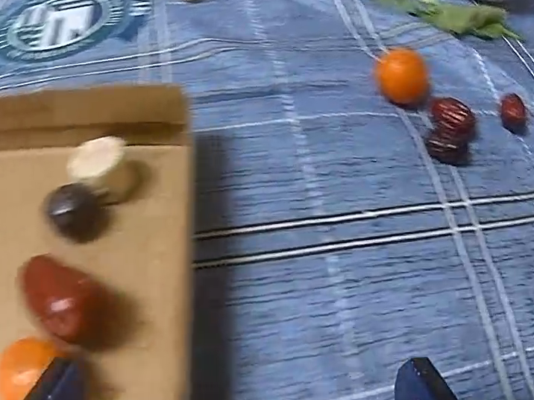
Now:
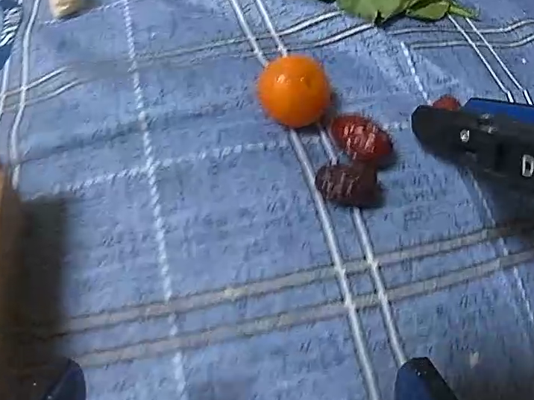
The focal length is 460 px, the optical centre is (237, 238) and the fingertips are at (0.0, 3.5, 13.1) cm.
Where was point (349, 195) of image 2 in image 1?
[448, 154]
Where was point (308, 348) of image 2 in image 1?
[428, 258]
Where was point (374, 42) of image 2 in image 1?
[455, 48]
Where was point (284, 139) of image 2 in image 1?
[393, 112]
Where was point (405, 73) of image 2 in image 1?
[479, 74]
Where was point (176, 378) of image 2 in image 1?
[331, 273]
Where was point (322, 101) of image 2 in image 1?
[425, 86]
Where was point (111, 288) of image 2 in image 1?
[269, 205]
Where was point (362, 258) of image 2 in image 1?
[460, 199]
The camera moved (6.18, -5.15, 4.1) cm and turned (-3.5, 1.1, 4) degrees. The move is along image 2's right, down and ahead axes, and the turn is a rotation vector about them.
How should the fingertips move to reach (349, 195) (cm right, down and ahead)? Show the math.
Match in image 1: (448, 154)
Lens distortion: too large to triangulate
Depth ~ 18.9 cm
Right of the camera = (x - centre x) * depth / focal length = (349 - 237) * 18.9 / 460 = 4.6 cm
Down from the camera = (y - centre y) * depth / focal length = (195 - 238) * 18.9 / 460 = -1.8 cm
Offset = (right, down, depth) - fingertips = (4.6, -1.8, 18.9) - (0.0, 3.5, 13.1) = (4.6, -5.3, 5.8) cm
Between the fingers? no
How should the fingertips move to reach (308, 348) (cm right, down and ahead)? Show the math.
Match in image 1: (428, 258)
Lens distortion: significant, but it mostly cancels in the depth
Corrected for the turn = (428, 258) rotated by (3.5, -1.1, -4) degrees = (418, 217)
Parallax in y = 217 - 348 = -131 px
Pixels from centre = 217 - 238 = -21 px
Depth = (focal length * move down - pixels from centre * move ahead) / parallax = (460 * (-5.15) - (-21) * 4.1) / (-131) = (-2369 - (-86.1)) / (-131) = -2282.9 / (-131) = 17.4 cm
Right of the camera ~ 2.8 cm
Down from the camera ~ 4.3 cm
Offset = (right, down, depth) - fingertips = (2.8, 4.3, 17.4) - (0.0, 3.5, 13.1) = (2.8, 0.8, 4.3) cm
Between the fingers? no
